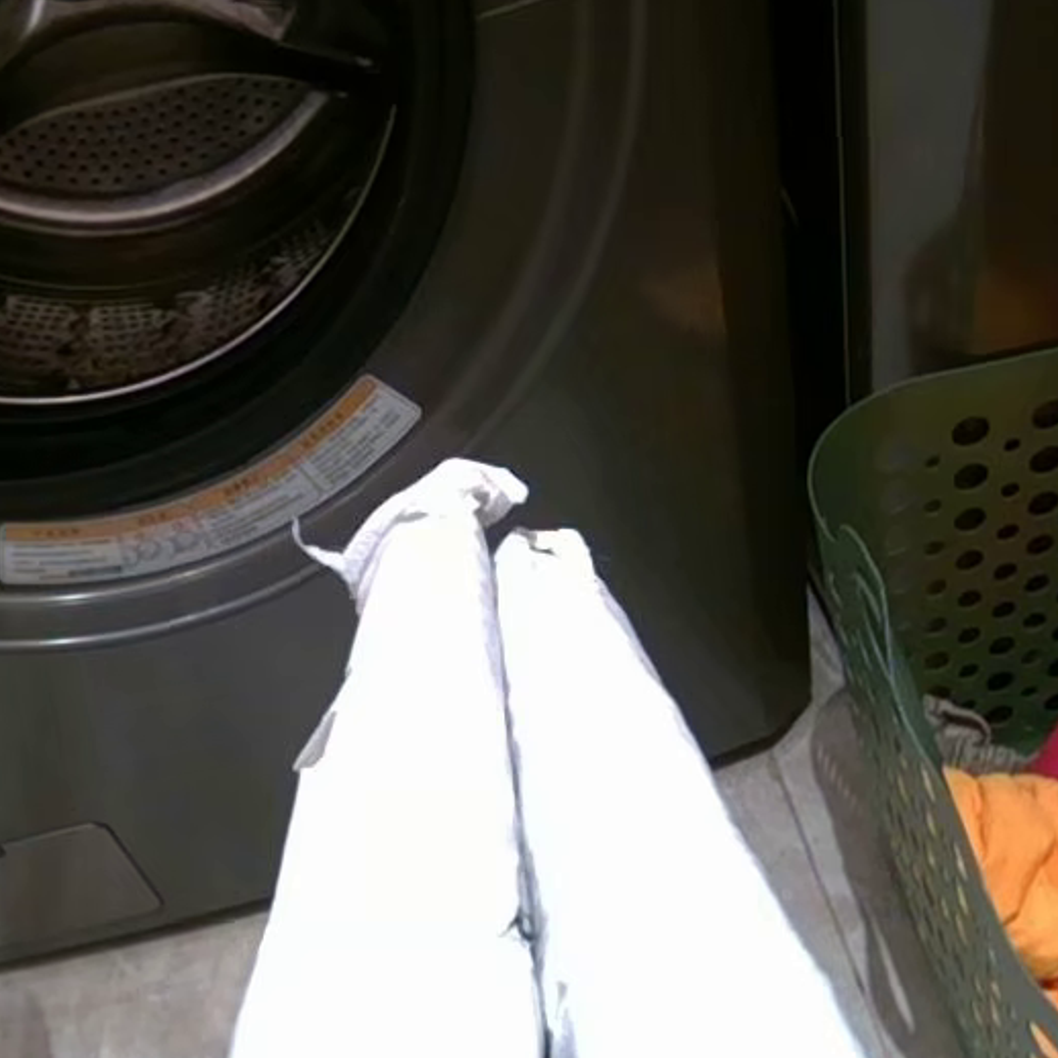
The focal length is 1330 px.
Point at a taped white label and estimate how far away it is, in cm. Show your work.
Pixel: (115, 546)
Endpoints: (4, 583), (420, 413)
Size in the image = sqrt((420 - 4)^2 + (583 - 413)^2) = 449 px
Real size: about 23.8 cm
Depth = focal length * real size / size in the image = 1330 * 23.8 / 449 = 70.5 cm
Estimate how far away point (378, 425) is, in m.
0.69
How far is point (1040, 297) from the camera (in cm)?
63.0
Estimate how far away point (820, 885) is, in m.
0.81
